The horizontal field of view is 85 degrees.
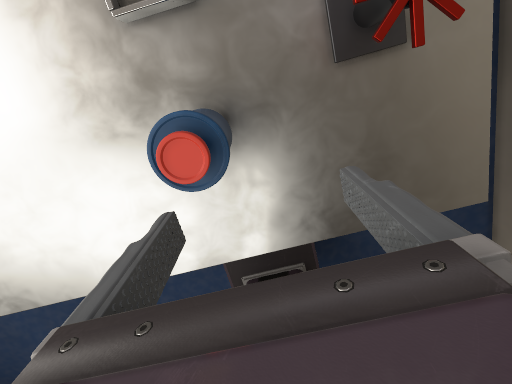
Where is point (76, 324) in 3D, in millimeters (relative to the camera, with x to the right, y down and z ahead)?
(-51, 37, 79)

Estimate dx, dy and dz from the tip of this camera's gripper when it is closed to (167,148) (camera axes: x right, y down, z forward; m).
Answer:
(-0.094, -0.055, 0.104)

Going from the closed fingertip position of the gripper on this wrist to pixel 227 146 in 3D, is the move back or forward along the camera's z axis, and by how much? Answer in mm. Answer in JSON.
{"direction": "forward", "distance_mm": 129}

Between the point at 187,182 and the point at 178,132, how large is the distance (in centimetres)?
5.4

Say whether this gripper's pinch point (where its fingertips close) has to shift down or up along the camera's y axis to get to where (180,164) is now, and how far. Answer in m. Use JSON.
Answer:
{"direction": "up", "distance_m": 0.039}

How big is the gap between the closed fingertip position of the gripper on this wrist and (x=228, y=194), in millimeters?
282

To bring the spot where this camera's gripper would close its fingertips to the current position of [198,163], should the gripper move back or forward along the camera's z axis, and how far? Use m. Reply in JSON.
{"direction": "forward", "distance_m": 0.110}

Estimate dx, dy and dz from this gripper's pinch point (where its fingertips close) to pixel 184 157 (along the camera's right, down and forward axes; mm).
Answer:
(-78, -46, 107)

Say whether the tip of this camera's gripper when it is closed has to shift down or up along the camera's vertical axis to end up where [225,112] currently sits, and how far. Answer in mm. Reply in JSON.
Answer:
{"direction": "up", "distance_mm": 129}

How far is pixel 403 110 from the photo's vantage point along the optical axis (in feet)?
1.375

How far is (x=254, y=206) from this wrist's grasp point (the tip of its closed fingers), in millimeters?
286

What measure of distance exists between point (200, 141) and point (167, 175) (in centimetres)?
5.2

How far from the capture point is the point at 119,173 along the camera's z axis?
449mm

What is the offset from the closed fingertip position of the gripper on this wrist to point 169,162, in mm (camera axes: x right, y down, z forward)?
(-94, -41, 109)

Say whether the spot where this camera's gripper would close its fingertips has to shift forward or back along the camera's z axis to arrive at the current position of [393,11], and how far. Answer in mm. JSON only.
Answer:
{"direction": "forward", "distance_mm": 78}

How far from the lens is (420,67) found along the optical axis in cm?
39.8

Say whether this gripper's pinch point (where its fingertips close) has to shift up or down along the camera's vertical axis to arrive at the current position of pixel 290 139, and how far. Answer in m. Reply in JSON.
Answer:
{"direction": "up", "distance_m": 0.091}

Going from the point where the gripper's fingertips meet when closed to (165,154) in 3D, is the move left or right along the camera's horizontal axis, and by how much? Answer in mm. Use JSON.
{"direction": "left", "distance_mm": 97}

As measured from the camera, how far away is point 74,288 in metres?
0.526

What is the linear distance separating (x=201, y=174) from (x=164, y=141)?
0.050 m
